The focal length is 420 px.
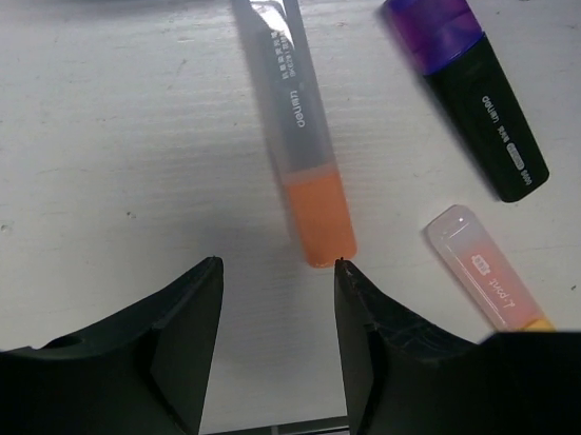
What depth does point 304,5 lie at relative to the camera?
161 millimetres

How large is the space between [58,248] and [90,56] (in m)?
0.09

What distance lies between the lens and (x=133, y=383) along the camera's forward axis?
0.07m

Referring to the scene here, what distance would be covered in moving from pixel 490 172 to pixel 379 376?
14.2 centimetres

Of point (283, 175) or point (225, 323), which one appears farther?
point (225, 323)

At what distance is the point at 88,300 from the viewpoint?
195 mm

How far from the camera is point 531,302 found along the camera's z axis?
0.20m

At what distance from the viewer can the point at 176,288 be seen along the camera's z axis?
11.2 centimetres

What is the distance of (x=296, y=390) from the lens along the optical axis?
0.738ft

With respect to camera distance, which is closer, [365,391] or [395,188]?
[365,391]

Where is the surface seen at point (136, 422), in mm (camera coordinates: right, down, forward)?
(-27, 36, 71)

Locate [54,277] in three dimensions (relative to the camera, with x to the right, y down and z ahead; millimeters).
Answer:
(-109, 28, 189)

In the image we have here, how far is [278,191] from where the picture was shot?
18.6 cm

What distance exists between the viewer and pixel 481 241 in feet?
0.63

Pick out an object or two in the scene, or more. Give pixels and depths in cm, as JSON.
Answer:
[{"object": "orange highlighter", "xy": [302, 139], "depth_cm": 16.3}]

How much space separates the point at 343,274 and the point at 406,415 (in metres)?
0.07

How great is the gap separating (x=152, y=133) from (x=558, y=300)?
223mm

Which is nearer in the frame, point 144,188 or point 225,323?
point 144,188
